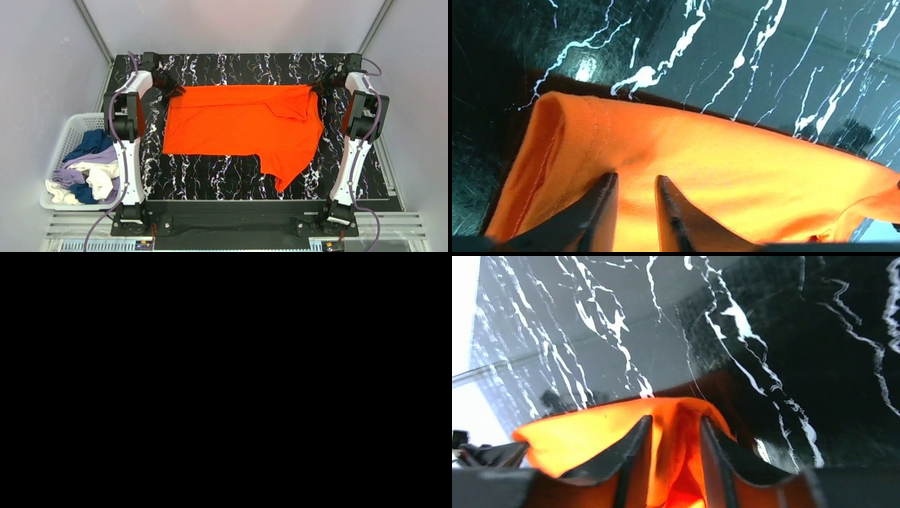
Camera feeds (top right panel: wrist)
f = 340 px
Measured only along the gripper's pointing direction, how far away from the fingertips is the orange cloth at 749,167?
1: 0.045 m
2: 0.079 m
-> 1
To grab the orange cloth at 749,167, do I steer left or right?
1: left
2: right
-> 2
